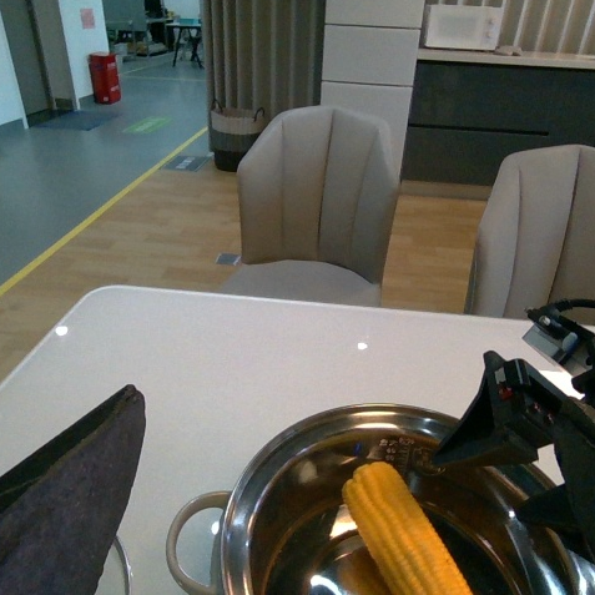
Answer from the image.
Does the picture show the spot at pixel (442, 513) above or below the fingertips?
below
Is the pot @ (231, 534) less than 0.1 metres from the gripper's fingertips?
no
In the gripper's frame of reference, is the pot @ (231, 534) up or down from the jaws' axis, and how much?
down by 0.223 metres
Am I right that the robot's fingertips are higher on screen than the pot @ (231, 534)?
yes
